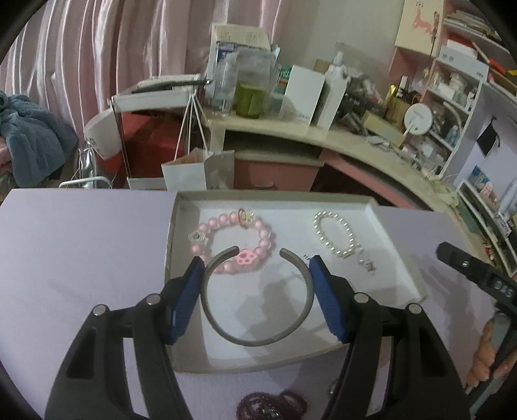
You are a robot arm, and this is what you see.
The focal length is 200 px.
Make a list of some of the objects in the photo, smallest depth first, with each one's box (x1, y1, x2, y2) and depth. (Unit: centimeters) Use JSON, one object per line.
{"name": "white shallow box", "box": [166, 191, 427, 373], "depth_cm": 17.2}
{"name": "pink bead bracelet", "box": [189, 208, 272, 274], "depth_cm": 19.7}
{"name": "white pearl bracelet", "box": [313, 211, 361, 259], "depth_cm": 23.0}
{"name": "white box", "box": [112, 86, 191, 113], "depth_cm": 37.4}
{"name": "clear plastic bottle", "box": [212, 52, 238, 115], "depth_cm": 41.3}
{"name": "white paper bag", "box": [162, 148, 235, 192], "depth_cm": 45.6}
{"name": "green jar", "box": [236, 83, 266, 119], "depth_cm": 48.4}
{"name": "white box", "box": [280, 65, 325, 125], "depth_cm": 52.1}
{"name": "white box", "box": [314, 78, 350, 130], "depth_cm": 54.5}
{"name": "white bottle", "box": [325, 51, 345, 84], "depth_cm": 63.5}

